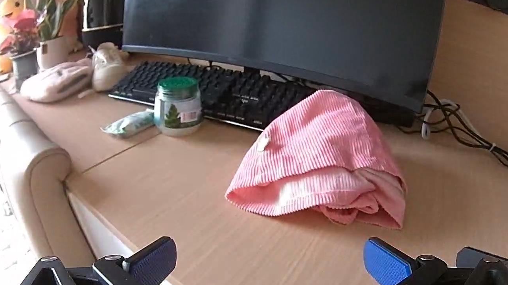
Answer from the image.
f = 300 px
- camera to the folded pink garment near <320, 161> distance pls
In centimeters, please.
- Measured from the camera, the folded pink garment near <320, 161> is 31.6 centimeters away.
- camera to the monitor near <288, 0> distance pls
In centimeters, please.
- Measured from the camera, the monitor near <288, 0> is 42.6 centimeters away.
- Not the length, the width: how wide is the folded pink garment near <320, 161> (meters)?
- The true width of the folded pink garment near <320, 161> is 0.181 meters.
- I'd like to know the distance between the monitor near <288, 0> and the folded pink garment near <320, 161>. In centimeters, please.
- From the monitor near <288, 0> to the folded pink garment near <320, 161> it is 29.1 centimeters.
